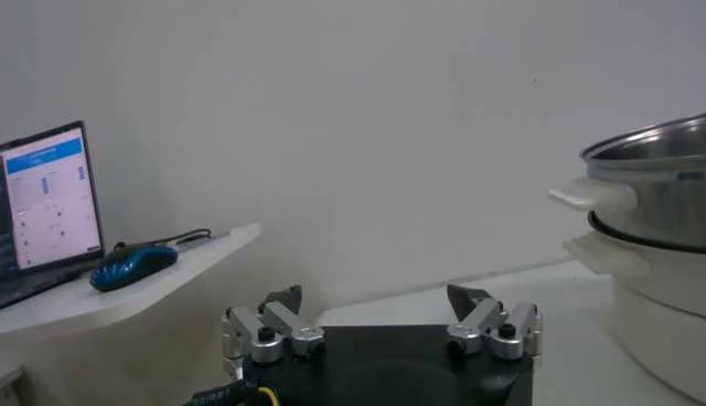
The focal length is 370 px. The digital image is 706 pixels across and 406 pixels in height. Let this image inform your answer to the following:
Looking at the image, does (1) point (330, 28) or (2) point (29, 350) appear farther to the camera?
(2) point (29, 350)

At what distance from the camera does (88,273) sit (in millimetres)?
574

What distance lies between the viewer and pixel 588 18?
0.582 m

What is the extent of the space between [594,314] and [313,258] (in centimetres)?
47.6

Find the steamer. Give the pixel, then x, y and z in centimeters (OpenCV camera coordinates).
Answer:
[651,167], at (23.3, -3.3, 28.1)

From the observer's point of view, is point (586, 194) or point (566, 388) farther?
point (566, 388)

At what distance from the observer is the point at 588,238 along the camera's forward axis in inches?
14.54

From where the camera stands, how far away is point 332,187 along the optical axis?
70.0 centimetres

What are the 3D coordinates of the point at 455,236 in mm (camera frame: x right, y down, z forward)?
(191, 52, 683)

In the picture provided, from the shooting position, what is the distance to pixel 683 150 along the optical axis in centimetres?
42.6

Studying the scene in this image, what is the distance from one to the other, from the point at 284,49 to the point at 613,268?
1.987 feet

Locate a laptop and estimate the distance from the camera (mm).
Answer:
(50,199), 649 mm

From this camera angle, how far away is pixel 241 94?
0.693m

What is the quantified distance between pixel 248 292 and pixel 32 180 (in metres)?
0.445

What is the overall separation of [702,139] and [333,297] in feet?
2.003

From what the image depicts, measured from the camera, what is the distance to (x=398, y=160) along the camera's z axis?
671mm

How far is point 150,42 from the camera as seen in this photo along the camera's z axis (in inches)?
27.63

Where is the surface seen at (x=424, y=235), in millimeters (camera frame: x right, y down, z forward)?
(135, 50, 692)

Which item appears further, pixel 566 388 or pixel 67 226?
pixel 67 226
